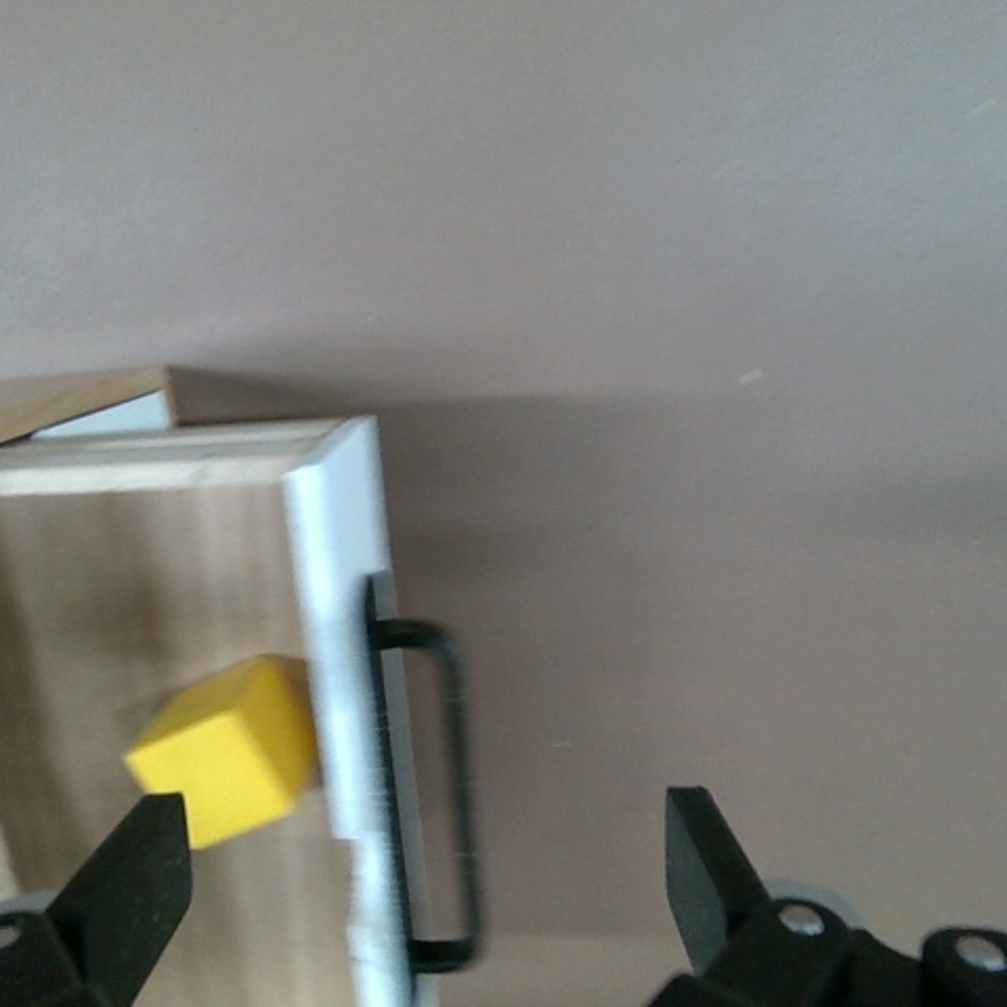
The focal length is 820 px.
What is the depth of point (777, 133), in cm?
37.6
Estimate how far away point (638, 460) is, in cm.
43.2
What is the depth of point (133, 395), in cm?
41.2
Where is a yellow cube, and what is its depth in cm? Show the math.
Location: (231, 745)
Opposite edges: (199, 682), (265, 822)
Apparent span = sqrt((265 - 199)^2 + (822 - 682)^2) = 155 px
True span ≈ 6.4 cm
Distance = focal length * true span / apparent span = 820 * 6.4 / 155 = 33.9 cm
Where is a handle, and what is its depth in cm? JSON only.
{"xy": [389, 634], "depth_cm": 29.6}
